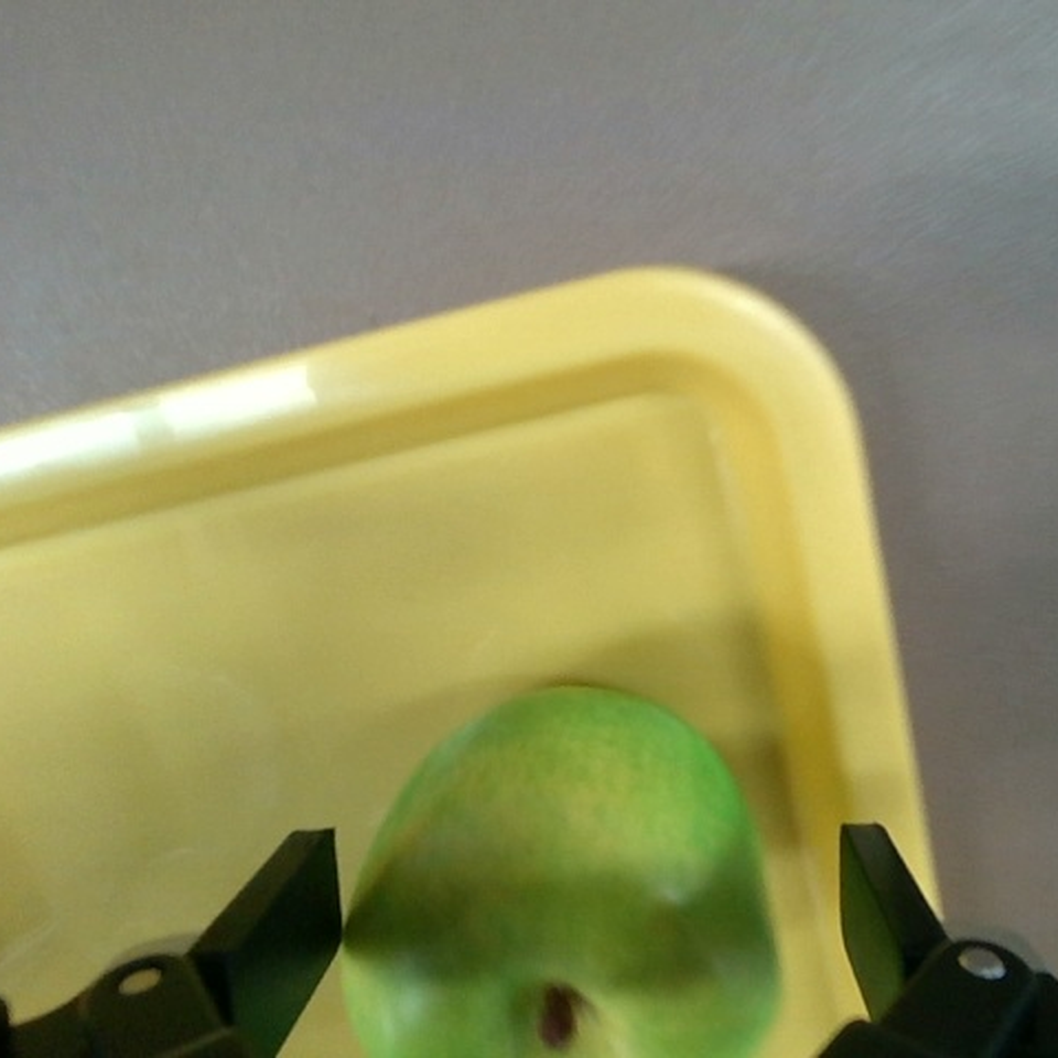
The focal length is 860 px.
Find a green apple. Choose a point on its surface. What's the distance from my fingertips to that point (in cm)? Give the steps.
Where the fingertips would meet: at (590, 843), depth ≈ 16.4 cm
Green apple: at (563, 882), depth ≈ 13.0 cm
Forward = object depth − fingertip depth = 13.0 − 16.4 = -3.4 cm
Right of the fingertips ≈ -0.2 cm
Down from the fingertips ≈ -0.6 cm
Distance = √(forward² + right² + down²) = √((-3.4)² + (-0.2)² + (-0.6)²) = 3.5 cm
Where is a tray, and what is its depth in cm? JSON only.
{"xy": [818, 441], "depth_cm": 14.7}
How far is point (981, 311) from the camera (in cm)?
17.1
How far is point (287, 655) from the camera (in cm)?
18.7
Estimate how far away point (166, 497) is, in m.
0.171
